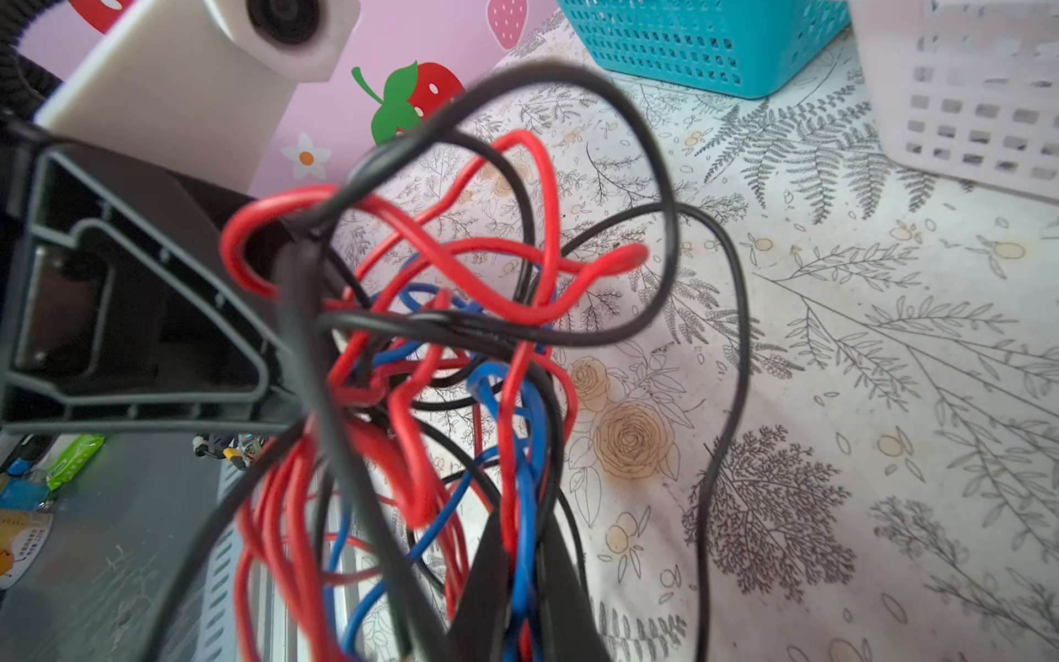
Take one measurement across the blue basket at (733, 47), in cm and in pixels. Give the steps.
Actual size ≈ 18.7 cm
Edges: (588, 49), (821, 49)
Size in the image = 821 - 588 = 233 px
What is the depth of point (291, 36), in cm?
11.4
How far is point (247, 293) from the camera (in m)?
0.08
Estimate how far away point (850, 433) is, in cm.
15.1
